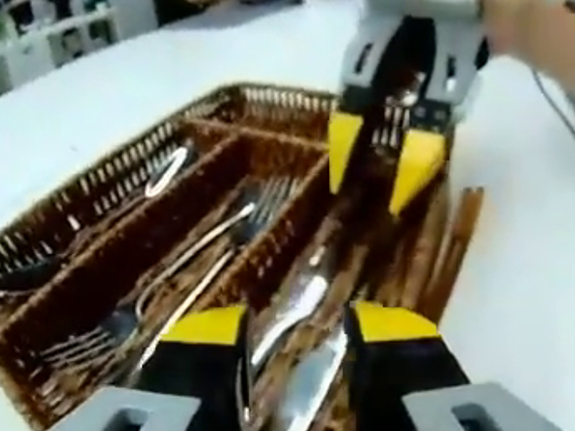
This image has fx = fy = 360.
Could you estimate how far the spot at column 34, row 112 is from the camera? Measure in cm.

I'd say 49.9 cm.

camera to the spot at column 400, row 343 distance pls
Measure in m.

Estimated at 0.084 m.

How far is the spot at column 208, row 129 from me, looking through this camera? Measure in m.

0.299 m from the camera.

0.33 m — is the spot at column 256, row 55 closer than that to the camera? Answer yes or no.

No.

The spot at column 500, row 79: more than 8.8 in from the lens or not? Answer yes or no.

Yes.

